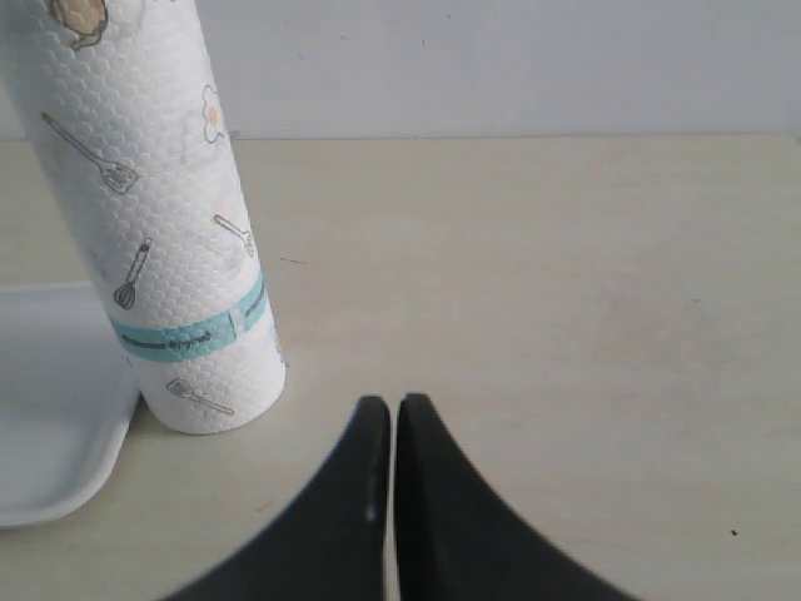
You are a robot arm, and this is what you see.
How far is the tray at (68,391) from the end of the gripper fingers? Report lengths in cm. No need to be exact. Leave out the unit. 32
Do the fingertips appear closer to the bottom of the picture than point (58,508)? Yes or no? no
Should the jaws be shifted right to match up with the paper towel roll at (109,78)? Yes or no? no
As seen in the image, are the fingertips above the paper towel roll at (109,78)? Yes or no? no
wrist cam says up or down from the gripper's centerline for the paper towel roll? up
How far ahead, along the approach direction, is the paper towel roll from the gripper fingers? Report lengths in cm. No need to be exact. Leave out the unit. 14
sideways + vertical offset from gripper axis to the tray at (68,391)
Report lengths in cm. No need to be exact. left: 20, then down: 12
